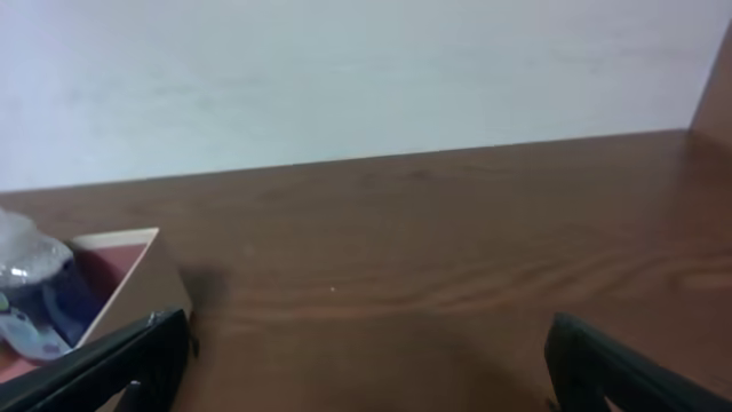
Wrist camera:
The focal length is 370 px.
the depth at the bottle at (34,291)? Roughly 25.7 centimetres
What depth does the camera see the surface at (670,96) at? Roughly 58.1 centimetres
farther from camera: the surface at (309,338) than the surface at (652,144)? True or false? False
Does the gap between the lens and the surface at (519,380) exceed 10 centimetres? True or false? True
For this image, determine the depth of the surface at (492,149). Roughly 60.9 centimetres
